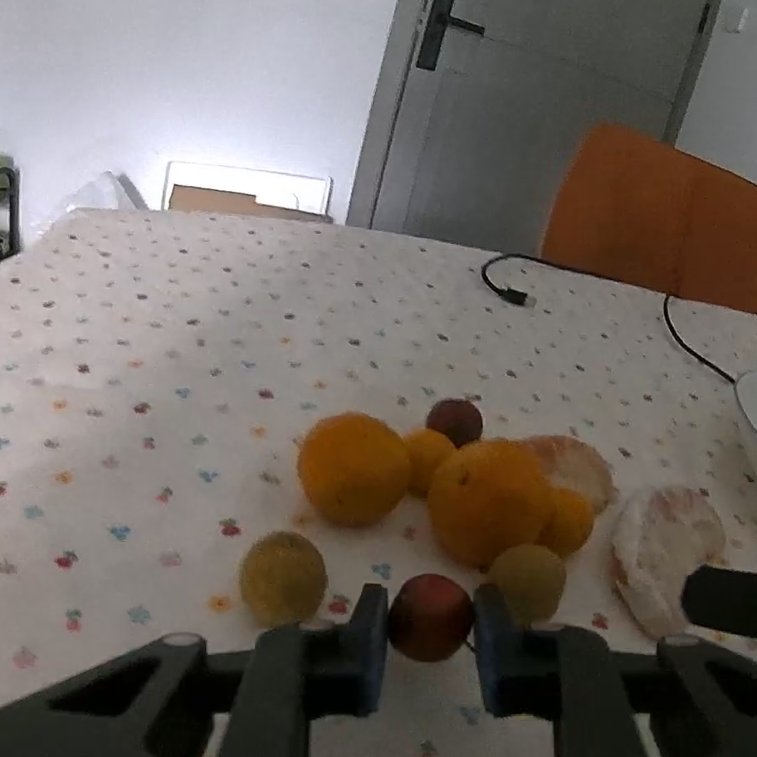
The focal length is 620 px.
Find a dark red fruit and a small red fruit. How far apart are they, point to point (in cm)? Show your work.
Dark red fruit: pixel (453, 420), depth ≈ 26.5 cm
Small red fruit: pixel (432, 617), depth ≈ 14.0 cm
Difference in the image plane ≈ 5.3 cm
Depth difference = 26.5 − 14.0 = 12.5 cm
Straight-line distance = √(difference in the image plane² + depth difference²) = √(5.3² + 12.5²) = 13.6 cm
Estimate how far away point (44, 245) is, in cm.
35.5
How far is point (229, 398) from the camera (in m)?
0.263
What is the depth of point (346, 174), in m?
1.580
